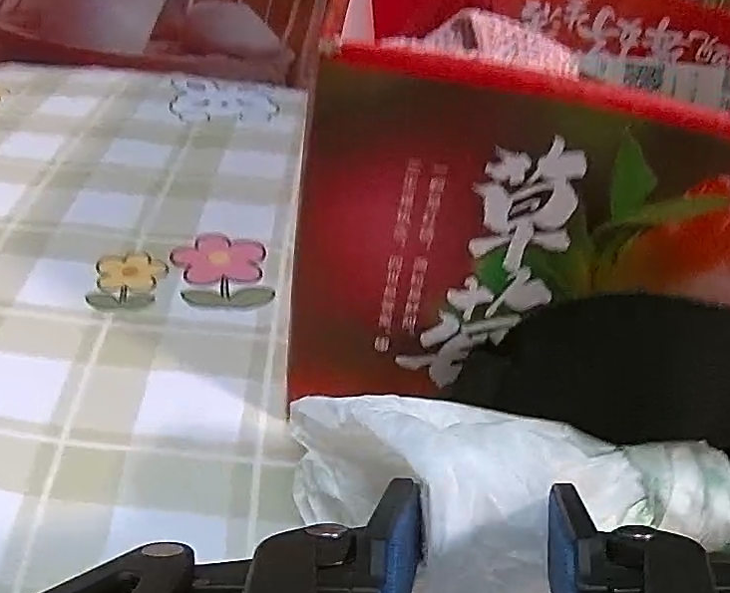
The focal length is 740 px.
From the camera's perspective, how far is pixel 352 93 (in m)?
0.176

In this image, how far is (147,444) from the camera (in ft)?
0.736

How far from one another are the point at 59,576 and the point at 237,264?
0.161 metres

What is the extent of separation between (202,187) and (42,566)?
0.222 m

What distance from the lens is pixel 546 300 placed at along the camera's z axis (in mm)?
207

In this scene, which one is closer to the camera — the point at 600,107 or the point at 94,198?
the point at 600,107

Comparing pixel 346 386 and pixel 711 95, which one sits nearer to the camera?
pixel 346 386

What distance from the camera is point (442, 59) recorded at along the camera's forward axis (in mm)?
172

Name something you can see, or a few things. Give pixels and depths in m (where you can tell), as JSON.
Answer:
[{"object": "white plastic bag", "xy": [493, 496]}, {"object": "red strawberry box", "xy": [692, 235], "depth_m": 0.192}]

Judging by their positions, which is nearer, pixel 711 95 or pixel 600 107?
pixel 600 107

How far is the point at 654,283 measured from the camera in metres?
0.202

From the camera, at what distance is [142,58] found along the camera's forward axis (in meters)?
0.609

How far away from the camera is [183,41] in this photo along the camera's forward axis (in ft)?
1.974

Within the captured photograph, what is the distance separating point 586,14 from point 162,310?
0.261 m

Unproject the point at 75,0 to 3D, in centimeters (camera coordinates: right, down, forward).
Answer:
(-26.1, -25.6, 58.3)

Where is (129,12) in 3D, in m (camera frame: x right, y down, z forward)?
(-0.209, -0.242, 0.587)

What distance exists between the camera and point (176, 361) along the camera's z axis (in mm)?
259

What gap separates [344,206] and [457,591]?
4.02 inches
